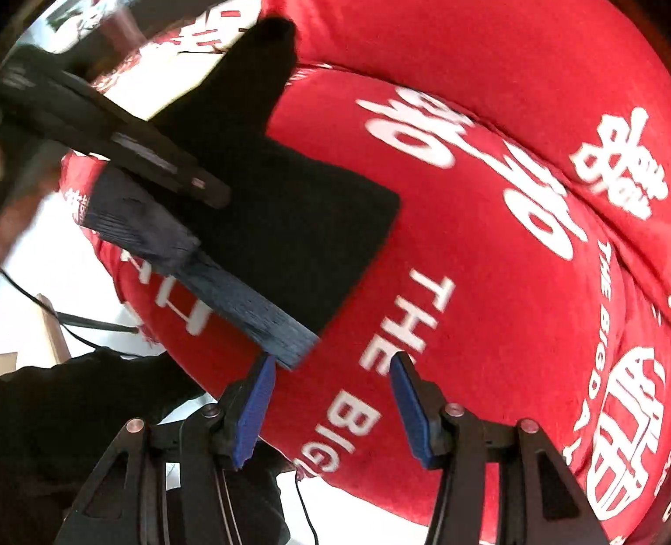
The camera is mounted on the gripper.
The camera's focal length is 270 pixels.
Q1. Of the two, point (195,501) and point (309,265), which is closest to the camera?
(A) point (309,265) (B) point (195,501)
A1. B

Q2. Of the two, point (180,309) and point (532,397), which is closest to the camera?
(A) point (532,397) (B) point (180,309)
A2. A

Q3. Of the two, point (123,296) and point (470,263), which is closest to the camera?
(A) point (123,296) (B) point (470,263)
A3. B

Q4. Calculate the distance from point (470,263) to point (355,225).
(A) 197 mm (B) 112 mm
A4. B

